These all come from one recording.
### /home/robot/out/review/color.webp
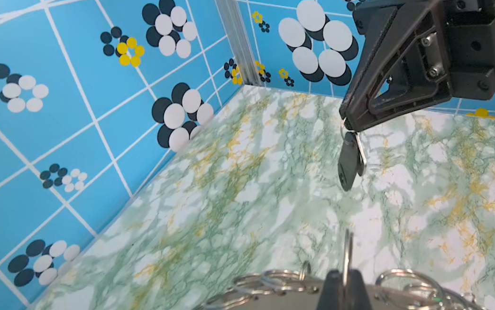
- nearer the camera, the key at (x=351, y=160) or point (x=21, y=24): the key at (x=351, y=160)
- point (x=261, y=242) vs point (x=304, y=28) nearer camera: point (x=261, y=242)
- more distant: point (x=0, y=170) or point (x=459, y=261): point (x=0, y=170)
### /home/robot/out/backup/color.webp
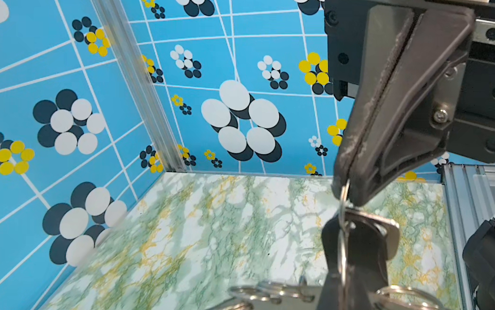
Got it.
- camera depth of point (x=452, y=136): 133mm
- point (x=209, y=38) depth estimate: 736mm
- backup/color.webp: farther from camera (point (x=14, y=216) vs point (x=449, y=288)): point (x=14, y=216)
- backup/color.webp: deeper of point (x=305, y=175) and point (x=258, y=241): point (x=305, y=175)
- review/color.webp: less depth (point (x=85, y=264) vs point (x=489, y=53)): point (x=489, y=53)
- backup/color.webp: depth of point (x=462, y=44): 107mm
